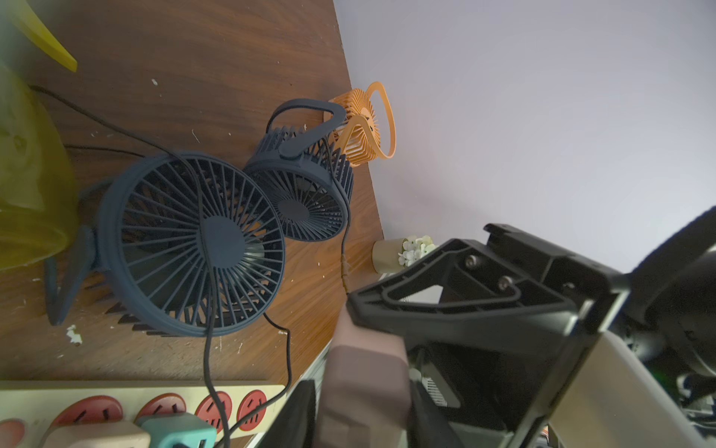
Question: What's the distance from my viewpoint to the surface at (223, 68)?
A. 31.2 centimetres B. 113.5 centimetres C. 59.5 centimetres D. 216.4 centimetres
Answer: A

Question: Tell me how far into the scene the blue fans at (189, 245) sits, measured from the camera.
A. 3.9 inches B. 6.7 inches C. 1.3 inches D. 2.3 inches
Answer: B

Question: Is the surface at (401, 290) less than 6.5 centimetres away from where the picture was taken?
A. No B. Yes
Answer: A

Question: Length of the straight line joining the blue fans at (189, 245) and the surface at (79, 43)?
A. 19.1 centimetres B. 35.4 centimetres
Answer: A

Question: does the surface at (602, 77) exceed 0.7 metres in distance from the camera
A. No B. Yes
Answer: A

